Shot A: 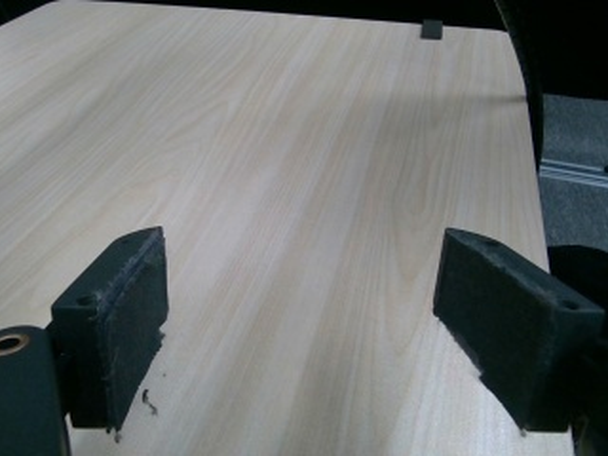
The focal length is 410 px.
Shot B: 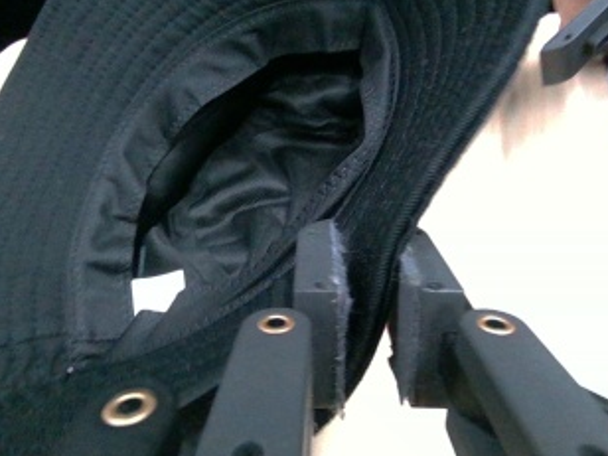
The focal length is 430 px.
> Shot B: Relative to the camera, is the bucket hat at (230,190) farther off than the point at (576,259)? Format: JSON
{"estimate": true}
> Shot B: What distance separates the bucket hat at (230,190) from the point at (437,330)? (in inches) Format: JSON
{"estimate_in": 8.5}
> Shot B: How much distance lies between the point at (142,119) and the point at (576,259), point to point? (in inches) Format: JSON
{"estimate_in": 9.7}
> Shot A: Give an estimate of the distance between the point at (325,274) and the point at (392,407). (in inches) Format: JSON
{"estimate_in": 2.9}
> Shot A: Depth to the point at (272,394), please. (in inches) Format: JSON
{"estimate_in": 6.9}
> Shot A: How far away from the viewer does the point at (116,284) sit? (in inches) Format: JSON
{"estimate_in": 2.8}
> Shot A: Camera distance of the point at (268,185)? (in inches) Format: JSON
{"estimate_in": 10.7}
